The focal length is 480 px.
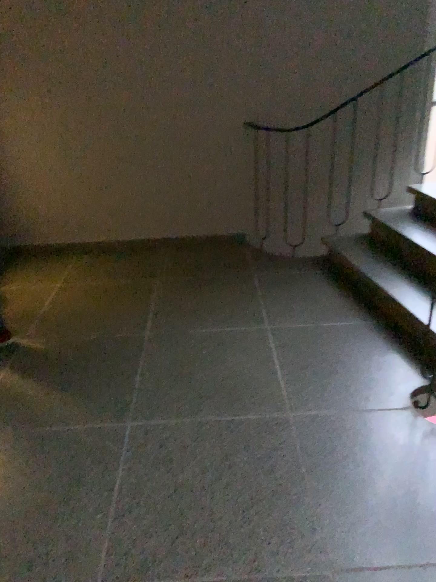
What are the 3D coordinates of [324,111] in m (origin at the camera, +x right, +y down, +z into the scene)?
(0.80, -1.29, 3.58)

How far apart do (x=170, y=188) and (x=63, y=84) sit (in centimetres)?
104

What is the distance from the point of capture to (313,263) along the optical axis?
346cm

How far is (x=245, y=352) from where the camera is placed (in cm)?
249

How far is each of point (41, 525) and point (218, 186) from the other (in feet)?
9.02

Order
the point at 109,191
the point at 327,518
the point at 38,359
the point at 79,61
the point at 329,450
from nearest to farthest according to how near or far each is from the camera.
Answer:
the point at 327,518 → the point at 329,450 → the point at 38,359 → the point at 79,61 → the point at 109,191

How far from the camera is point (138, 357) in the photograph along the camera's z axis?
8.16ft

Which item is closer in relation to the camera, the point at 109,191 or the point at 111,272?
the point at 111,272

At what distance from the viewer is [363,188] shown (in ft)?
12.6

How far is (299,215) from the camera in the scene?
3.90 metres

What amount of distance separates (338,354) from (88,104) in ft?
8.14

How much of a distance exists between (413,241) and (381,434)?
1.43 m

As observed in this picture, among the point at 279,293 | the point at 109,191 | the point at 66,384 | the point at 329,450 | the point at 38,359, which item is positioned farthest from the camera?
the point at 109,191

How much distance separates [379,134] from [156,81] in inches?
67.2

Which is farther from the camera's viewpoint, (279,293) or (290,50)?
(290,50)

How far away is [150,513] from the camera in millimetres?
1608

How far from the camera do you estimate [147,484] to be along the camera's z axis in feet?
5.65

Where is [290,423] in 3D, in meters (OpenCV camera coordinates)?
(0.30, 0.57, 1.99)

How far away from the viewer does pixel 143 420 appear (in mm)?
2035

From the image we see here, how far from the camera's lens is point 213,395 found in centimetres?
218

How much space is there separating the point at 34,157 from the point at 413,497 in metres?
3.29

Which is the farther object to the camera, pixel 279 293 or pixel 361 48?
pixel 361 48

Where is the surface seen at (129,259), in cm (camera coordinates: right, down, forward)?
(-68, -20, 372)
